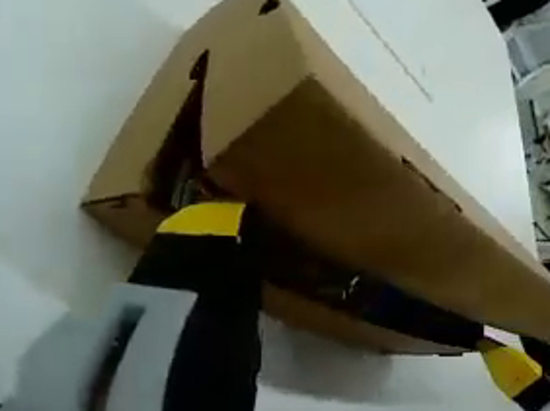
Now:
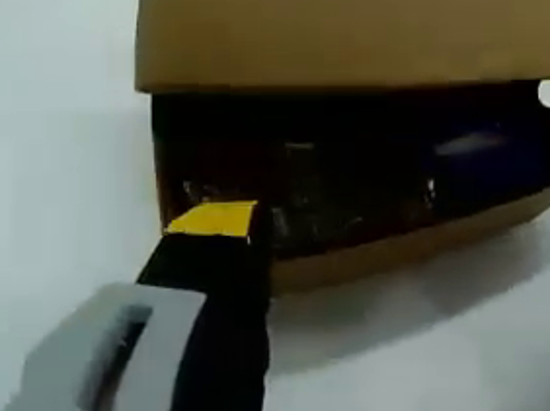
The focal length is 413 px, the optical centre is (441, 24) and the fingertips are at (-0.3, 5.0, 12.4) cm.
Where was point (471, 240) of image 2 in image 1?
[334, 336]
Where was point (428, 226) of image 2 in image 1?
[328, 307]
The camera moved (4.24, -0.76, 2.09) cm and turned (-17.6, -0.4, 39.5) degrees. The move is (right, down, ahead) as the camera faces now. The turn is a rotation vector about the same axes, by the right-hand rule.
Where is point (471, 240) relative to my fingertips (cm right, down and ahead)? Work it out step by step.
Match in image 1: (334, 336)
Lens distortion: too large to triangulate
Depth by eye ≈ 27.4 cm
Right of the camera ≈ 2.2 cm
Down from the camera ≈ 16.0 cm
From the fingertips = (right, down, depth) - fingertips = (2.2, 16.0, 27.4) - (-0.3, 5.0, 12.4) = (2.5, 11.0, 15.0) cm
If I closed now, would that point be between the fingertips? no
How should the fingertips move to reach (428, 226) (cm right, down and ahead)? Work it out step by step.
Match in image 1: (328, 307)
Lens distortion: too large to triangulate
Depth by eye ≈ 18.5 cm
Right of the camera ≈ -0.7 cm
Down from the camera ≈ 9.9 cm
From the fingertips = (right, down, depth) - fingertips = (-0.7, 9.9, 18.5) - (-0.3, 5.0, 12.4) = (-0.4, 4.9, 6.1) cm
If I closed now, would that point be between the fingertips? no
